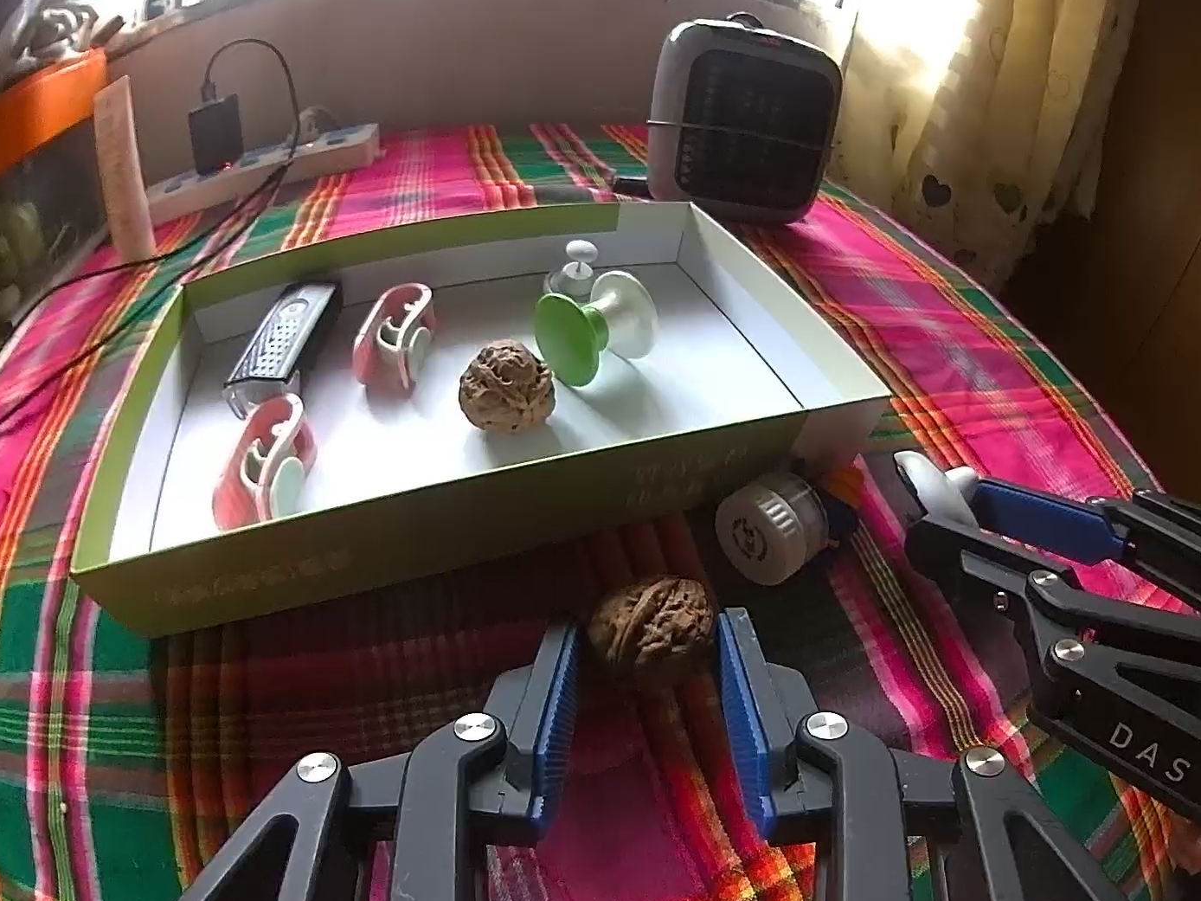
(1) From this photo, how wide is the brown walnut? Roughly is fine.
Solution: A grasp on the brown walnut requires a jaw opening of about 29 millimeters.
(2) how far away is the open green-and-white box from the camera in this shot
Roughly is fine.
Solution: The open green-and-white box appears at a camera distance of 117 millimeters.
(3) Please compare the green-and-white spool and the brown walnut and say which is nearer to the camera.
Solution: Of the green-and-white spool and the brown walnut, nearest the camera position is the brown walnut.
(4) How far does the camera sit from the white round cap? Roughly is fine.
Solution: In this image, the depth of the white round cap is roughly 129 millimeters.
